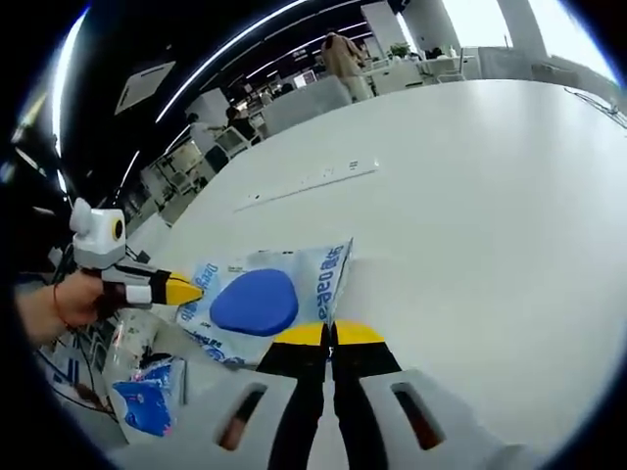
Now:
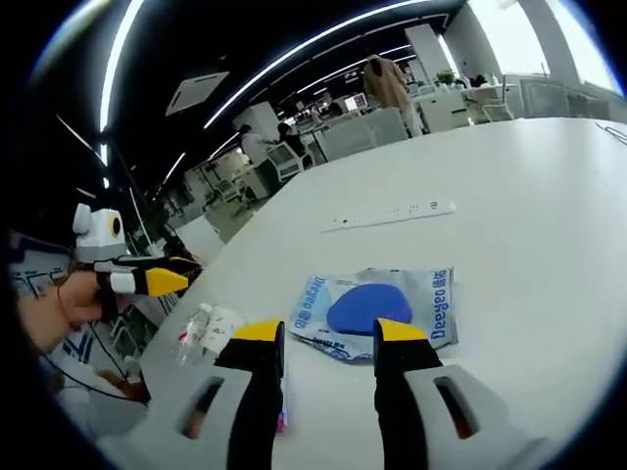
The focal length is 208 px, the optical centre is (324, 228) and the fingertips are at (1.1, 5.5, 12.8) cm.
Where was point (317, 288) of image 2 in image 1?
[209, 276]
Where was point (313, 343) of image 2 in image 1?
[195, 338]
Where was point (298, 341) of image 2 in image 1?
[187, 335]
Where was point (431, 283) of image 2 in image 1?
[321, 264]
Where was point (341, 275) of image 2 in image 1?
[234, 260]
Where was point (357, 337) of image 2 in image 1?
[235, 334]
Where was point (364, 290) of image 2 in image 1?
[252, 277]
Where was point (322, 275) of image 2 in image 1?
[216, 262]
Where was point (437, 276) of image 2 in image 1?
[331, 254]
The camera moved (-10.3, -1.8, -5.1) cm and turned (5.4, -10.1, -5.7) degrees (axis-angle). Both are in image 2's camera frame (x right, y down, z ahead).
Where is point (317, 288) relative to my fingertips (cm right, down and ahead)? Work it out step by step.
Match in image 1: (209, 276)
Lens distortion: too large to triangulate
Depth ≈ 30.3 cm
Right of the camera ≈ -0.9 cm
Down from the camera ≈ 9.1 cm
Offset = (right, down, depth) − fingertips = (-0.9, 9.1, 30.3) − (1.1, 5.5, 12.8) = (-2.0, 3.6, 17.5) cm
Between the fingers? no
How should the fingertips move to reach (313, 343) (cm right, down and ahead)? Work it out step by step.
Match in image 1: (195, 338)
Lens distortion: too large to triangulate
Depth ≈ 23.5 cm
Right of the camera ≈ -1.3 cm
Down from the camera ≈ 14.7 cm
Offset = (right, down, depth) − fingertips = (-1.3, 14.7, 23.5) − (1.1, 5.5, 12.8) = (-2.4, 9.2, 10.7) cm
Between the fingers? no
